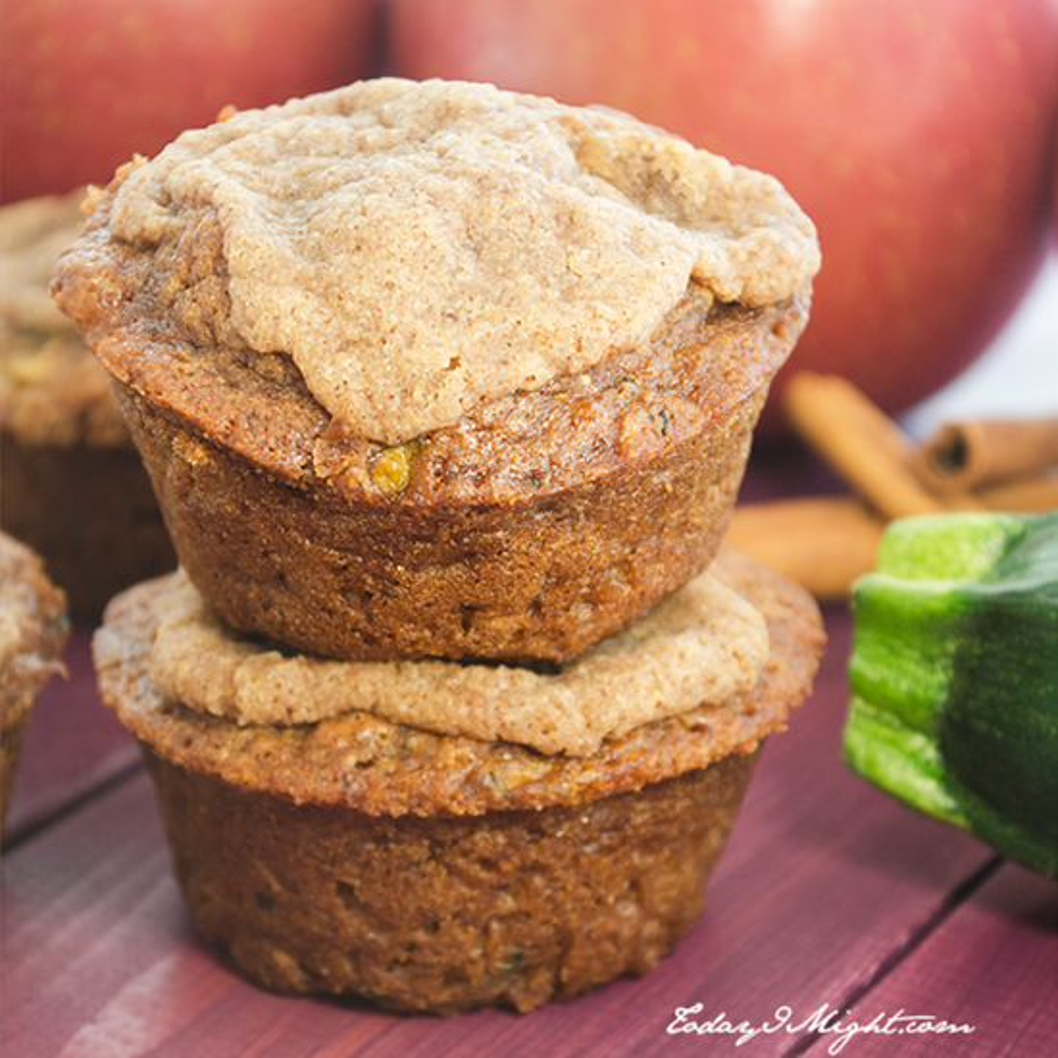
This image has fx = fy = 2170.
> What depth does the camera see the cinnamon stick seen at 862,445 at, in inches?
13.0 in.
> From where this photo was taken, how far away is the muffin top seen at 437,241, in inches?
7.8 in.
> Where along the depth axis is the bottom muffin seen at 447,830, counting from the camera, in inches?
8.3 in.
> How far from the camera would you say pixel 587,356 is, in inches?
7.7 in.
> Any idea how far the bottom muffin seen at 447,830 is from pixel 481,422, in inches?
1.7 in.
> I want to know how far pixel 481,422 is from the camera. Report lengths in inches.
7.7 in.
